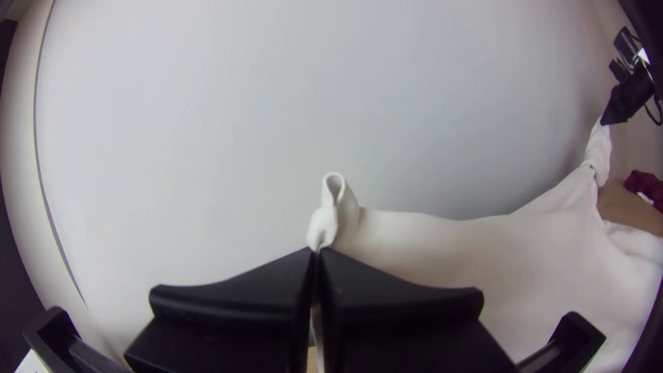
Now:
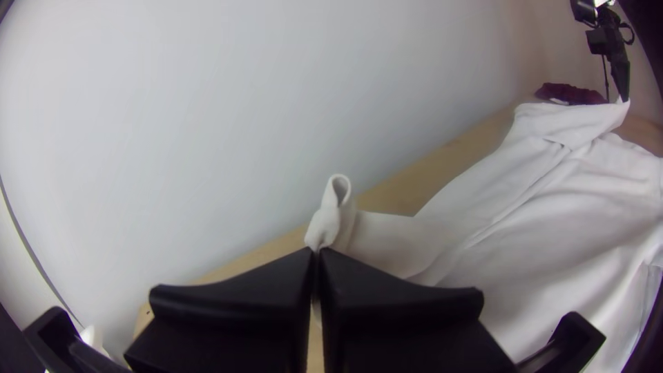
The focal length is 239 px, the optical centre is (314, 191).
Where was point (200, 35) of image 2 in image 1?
[262, 56]
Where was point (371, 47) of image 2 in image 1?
[478, 106]
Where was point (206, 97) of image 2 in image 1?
[260, 142]
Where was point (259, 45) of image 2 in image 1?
[338, 83]
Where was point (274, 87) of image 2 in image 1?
[351, 144]
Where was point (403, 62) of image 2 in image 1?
[509, 130]
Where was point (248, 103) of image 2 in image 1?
[313, 160]
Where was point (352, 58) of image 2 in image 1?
[455, 118]
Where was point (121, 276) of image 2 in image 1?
[138, 300]
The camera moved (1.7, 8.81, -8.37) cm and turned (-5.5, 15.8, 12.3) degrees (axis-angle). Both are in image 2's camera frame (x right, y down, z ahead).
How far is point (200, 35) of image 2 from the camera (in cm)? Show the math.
Same point in image 1: (262, 56)
Lens distortion: too large to triangulate
Depth ≈ 30.1 cm
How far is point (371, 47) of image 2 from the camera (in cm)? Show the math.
Same point in image 1: (478, 106)
Lens distortion: too large to triangulate
Depth ≈ 41.3 cm
